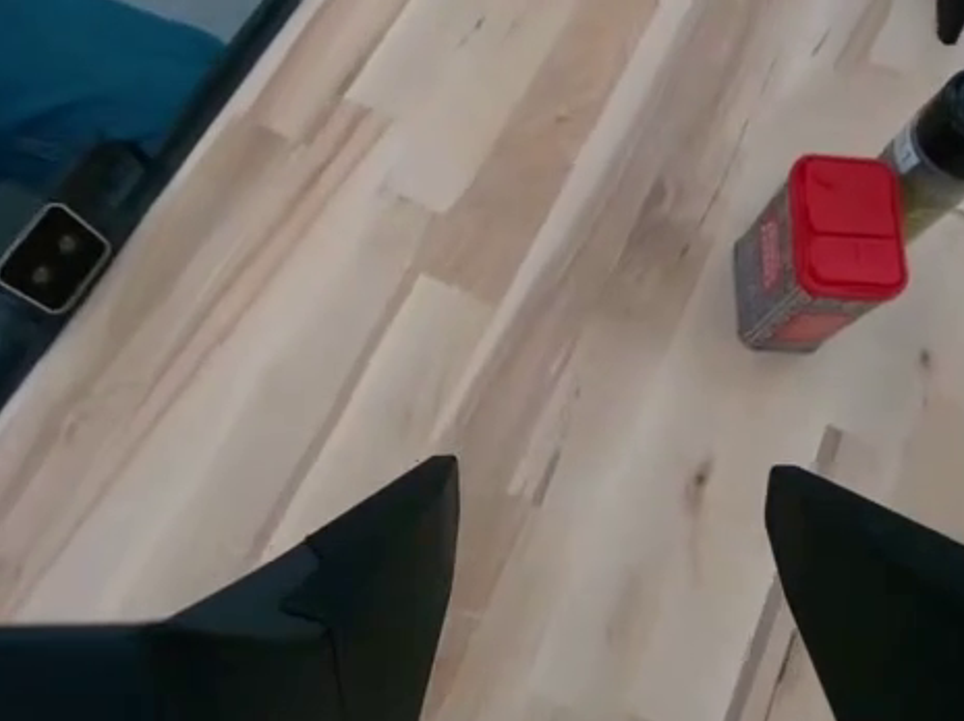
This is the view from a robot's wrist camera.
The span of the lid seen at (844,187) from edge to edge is 1.8 in.
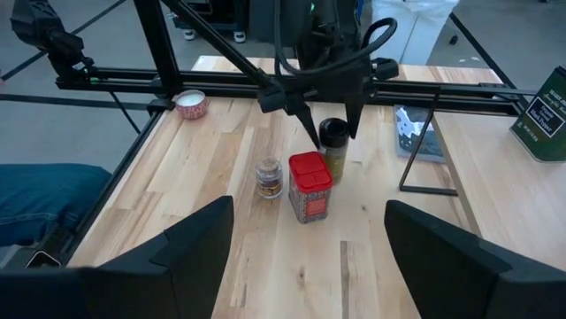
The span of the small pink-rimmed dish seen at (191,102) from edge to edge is 2.4 in.
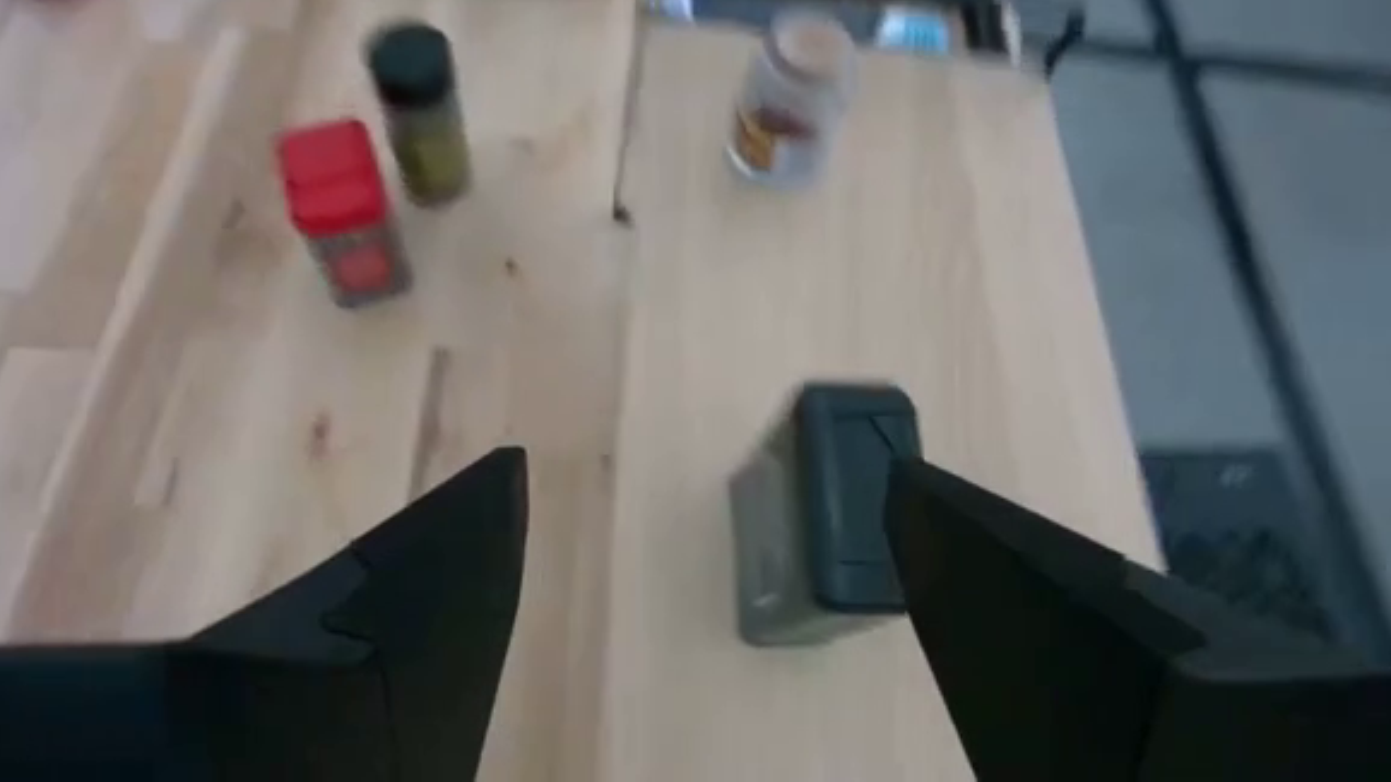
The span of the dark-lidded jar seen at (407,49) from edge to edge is 1.5 in.
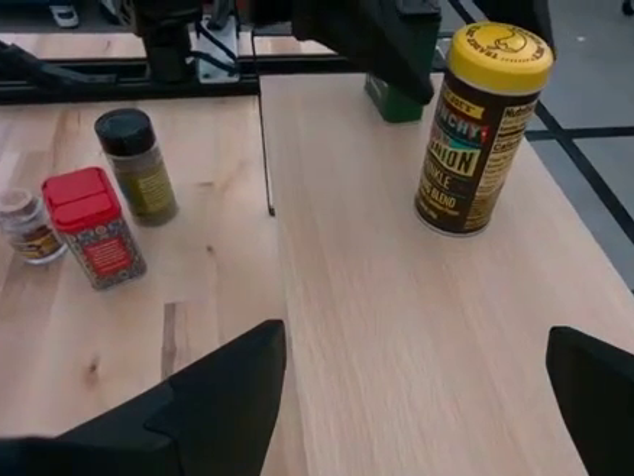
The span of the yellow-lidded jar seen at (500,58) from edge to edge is 1.8 in.
